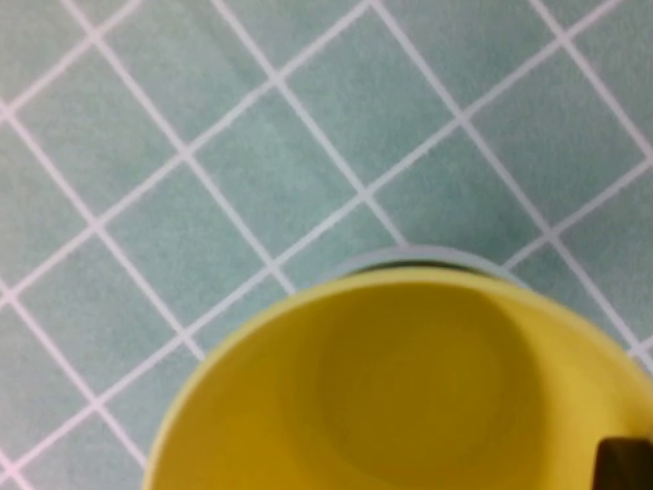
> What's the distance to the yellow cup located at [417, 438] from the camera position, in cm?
It's 20.3 cm away.
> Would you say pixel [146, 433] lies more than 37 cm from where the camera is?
no
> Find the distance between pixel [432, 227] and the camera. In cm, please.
About 26.8 cm from the camera.
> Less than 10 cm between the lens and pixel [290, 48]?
no
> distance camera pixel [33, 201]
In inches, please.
Around 11.2 in.
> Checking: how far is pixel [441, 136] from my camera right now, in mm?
It's 265 mm away.
